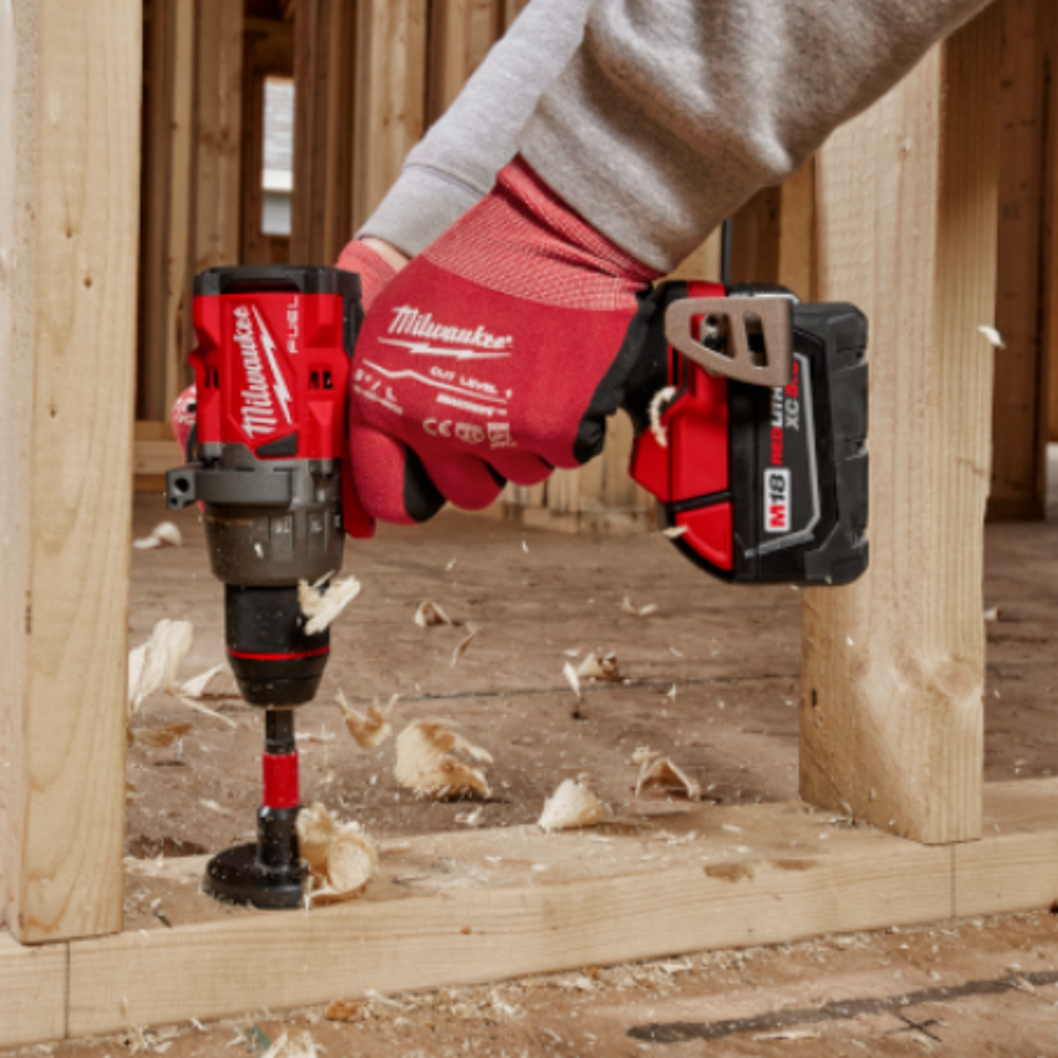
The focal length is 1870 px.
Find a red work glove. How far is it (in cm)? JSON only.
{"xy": [491, 356], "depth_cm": 57.5}
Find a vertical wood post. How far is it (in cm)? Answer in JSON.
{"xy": [914, 451], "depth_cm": 68.9}
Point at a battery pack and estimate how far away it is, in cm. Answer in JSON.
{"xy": [764, 449], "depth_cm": 59.6}
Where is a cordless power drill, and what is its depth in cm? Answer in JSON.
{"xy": [699, 456], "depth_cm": 60.2}
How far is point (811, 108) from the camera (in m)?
0.515
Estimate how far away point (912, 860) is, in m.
0.685
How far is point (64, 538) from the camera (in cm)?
55.4
